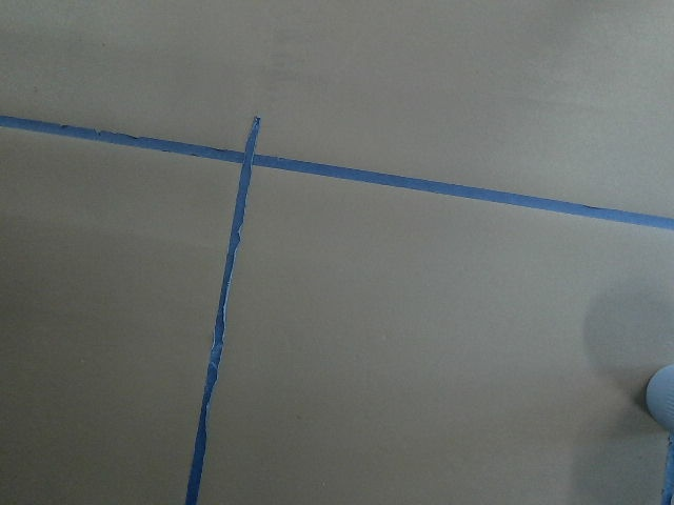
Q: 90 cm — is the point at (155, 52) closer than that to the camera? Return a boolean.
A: True
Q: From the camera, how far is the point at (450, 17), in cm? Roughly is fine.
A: 44
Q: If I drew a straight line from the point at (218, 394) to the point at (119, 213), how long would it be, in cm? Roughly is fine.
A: 18
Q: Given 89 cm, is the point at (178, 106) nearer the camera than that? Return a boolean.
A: True
